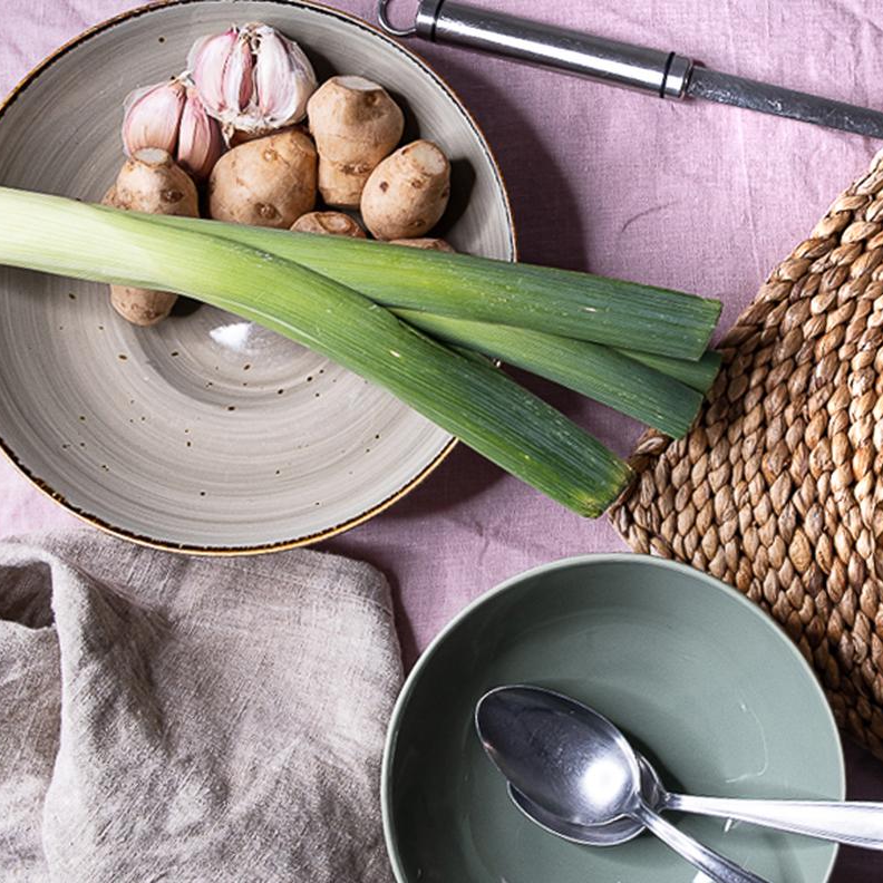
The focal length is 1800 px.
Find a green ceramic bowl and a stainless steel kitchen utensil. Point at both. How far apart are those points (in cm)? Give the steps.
Green ceramic bowl: pixel (638, 683), depth ≈ 81.9 cm
Stainless steel kitchen utensil: pixel (772, 813), depth ≈ 76.3 cm
Difference in the image plane ≈ 7.5 cm
Depth difference = 81.9 − 76.3 = 5.6 cm
Straight-line distance = √(difference in the image plane² + depth difference²) = √(7.5² + 5.6²) = 9.4 cm
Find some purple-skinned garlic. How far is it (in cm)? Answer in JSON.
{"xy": [252, 79], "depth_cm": 79.5}
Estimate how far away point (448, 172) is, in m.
0.794
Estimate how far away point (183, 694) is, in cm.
81.8
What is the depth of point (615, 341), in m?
0.758
